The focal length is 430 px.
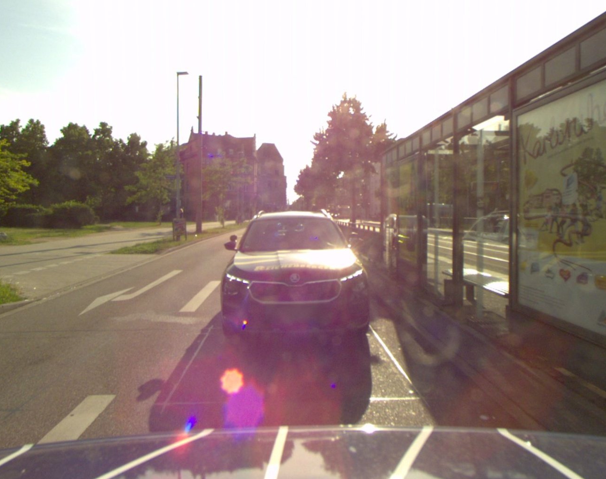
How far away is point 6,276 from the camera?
10.3 metres

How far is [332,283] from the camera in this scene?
4.83m

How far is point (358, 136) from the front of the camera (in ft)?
52.6

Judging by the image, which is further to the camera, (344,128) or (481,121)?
(344,128)

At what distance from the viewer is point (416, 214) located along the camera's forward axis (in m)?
6.76

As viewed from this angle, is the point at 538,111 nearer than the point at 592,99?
No

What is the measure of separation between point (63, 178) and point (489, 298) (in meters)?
50.9

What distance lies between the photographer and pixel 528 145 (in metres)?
3.72

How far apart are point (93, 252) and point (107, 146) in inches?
1707

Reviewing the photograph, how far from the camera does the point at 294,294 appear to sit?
452cm

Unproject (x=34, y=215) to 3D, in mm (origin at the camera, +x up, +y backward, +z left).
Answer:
(2063, -34795, 22635)

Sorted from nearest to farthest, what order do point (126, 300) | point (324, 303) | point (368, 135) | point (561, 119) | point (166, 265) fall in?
point (561, 119) → point (324, 303) → point (126, 300) → point (166, 265) → point (368, 135)

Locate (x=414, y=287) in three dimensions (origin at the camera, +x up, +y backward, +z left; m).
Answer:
(-0.76, -7.03, -1.79)

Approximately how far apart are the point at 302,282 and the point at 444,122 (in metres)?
3.73

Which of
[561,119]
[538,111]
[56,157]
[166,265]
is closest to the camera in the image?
[561,119]

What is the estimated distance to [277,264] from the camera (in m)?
5.28

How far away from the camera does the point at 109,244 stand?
1926 cm

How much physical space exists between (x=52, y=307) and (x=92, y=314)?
52.0 inches

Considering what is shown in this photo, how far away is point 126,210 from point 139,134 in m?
15.2

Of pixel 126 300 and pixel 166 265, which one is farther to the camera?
pixel 166 265

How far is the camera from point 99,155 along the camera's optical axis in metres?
55.6

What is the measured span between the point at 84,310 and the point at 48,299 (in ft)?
4.93

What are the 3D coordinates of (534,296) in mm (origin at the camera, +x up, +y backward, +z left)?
(-462, -3675, -1914)
